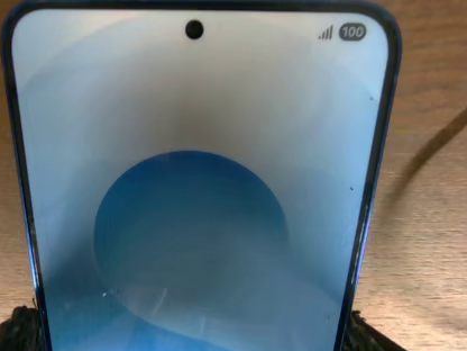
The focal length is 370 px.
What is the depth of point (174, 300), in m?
0.09
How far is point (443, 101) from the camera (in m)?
0.16
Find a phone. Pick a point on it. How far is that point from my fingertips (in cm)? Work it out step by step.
Where the fingertips would meet: at (195, 332), depth ≈ 9.5 cm
Phone: at (201, 108), depth ≈ 7.3 cm
Ahead = object depth - fingertip depth = 7.3 - 9.5 = -2.2 cm
Right of the fingertips ≈ 0.2 cm
Down from the fingertips ≈ -5.3 cm
Total distance = √(ahead² + right² + down²) = √((-2.2)² + 0.2² + (-5.3)²) = 5.7 cm
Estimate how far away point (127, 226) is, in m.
0.08
